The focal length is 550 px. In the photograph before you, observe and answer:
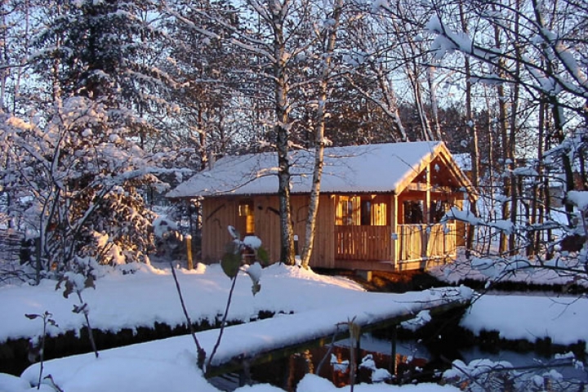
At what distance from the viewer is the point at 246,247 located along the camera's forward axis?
2424mm

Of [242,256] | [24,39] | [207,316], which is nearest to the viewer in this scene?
[242,256]

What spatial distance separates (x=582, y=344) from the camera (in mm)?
9164

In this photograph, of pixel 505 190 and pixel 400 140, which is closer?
pixel 505 190

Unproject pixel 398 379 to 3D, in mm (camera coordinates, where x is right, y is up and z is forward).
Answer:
(1152, -2029, 6133)

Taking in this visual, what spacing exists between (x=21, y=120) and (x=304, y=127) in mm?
8311

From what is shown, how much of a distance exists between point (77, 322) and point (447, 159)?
1260cm

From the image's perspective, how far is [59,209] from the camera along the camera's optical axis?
12242 millimetres

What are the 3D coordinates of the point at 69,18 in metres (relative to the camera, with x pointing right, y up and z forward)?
(-6.57, 5.20, 16.23)

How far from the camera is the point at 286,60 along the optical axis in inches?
584

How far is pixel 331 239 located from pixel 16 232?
28.9 feet

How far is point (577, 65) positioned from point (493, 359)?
23.3ft

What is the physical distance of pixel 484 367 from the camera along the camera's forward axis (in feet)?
14.1

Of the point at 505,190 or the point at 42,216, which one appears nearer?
the point at 505,190

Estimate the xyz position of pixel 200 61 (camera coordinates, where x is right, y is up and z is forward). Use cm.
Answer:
(-359, 516, 2128)

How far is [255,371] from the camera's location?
376 inches

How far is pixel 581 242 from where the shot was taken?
3.01 metres

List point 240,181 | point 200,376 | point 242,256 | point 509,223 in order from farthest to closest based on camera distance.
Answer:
1. point 240,181
2. point 509,223
3. point 200,376
4. point 242,256

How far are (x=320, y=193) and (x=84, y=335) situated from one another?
9294 millimetres

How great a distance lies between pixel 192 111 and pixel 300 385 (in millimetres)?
25582

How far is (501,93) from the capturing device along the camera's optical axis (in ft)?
39.3

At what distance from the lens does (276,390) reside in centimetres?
237

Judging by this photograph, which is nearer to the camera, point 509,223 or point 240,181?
point 509,223
